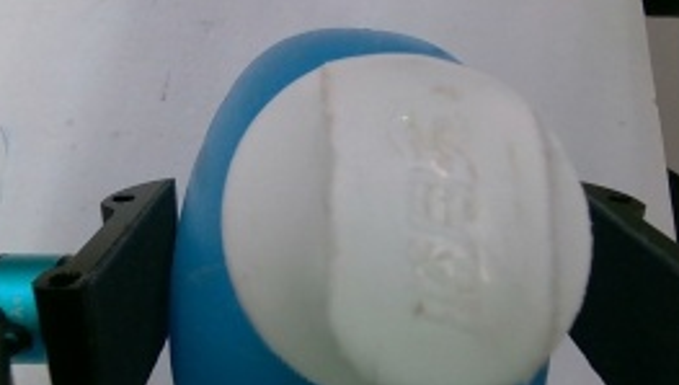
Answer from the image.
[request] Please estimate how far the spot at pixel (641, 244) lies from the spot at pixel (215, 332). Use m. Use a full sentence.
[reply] The spot at pixel (641, 244) and the spot at pixel (215, 332) sit about 0.064 m from each other.
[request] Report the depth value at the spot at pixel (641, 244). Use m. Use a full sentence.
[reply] From the look of it, the spot at pixel (641, 244) is 0.085 m from the camera.
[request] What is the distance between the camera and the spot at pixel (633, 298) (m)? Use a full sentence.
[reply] The camera depth at the spot at pixel (633, 298) is 0.085 m.
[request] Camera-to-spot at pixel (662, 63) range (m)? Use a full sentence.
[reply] In camera coordinates, the spot at pixel (662, 63) has a depth of 1.050 m.
